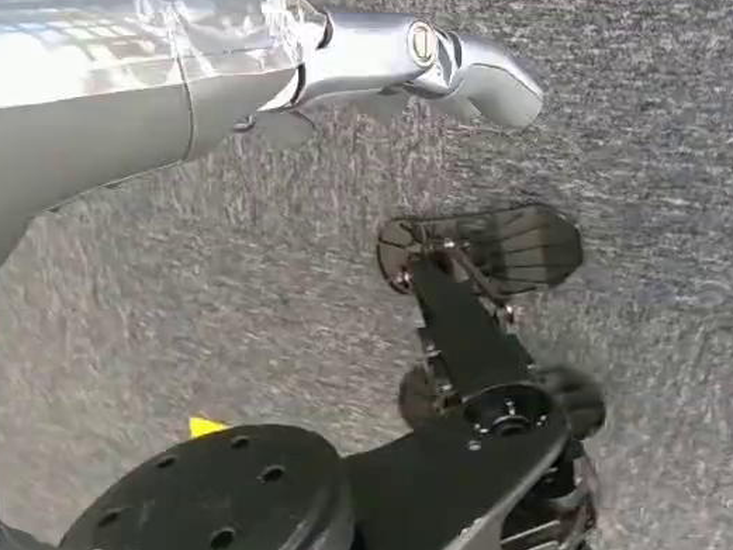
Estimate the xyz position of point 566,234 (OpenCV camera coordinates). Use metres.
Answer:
(0.180, -0.037, 0.535)

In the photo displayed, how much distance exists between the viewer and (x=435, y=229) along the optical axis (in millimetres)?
573

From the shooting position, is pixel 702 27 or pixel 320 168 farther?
pixel 320 168

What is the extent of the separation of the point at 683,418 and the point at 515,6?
1.403 ft

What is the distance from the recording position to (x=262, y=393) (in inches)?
30.49

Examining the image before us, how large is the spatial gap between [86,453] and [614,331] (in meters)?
0.814

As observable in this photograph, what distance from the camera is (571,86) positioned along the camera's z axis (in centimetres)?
48.7

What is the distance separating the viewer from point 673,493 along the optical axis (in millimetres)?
636

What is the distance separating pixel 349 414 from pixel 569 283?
31.8 centimetres

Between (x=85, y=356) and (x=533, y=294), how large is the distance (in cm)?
62.7

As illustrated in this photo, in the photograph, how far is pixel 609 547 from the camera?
69.9 centimetres

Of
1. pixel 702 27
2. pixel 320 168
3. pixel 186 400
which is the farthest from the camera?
pixel 186 400

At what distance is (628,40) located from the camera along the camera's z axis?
1.503 ft

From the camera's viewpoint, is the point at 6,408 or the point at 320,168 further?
the point at 6,408

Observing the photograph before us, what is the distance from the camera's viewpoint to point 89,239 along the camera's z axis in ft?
2.481

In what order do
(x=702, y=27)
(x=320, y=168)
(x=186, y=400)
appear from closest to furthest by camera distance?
(x=702, y=27)
(x=320, y=168)
(x=186, y=400)

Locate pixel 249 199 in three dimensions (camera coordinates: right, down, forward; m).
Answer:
(-0.124, -0.081, 0.647)

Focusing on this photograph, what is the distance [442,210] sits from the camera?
0.576 metres

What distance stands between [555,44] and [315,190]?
266 mm

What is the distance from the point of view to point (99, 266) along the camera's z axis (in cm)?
77.0

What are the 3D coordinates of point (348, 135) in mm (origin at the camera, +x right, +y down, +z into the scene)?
(-17, -133, 576)

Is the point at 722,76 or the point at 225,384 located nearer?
the point at 722,76

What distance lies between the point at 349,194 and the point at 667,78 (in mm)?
300
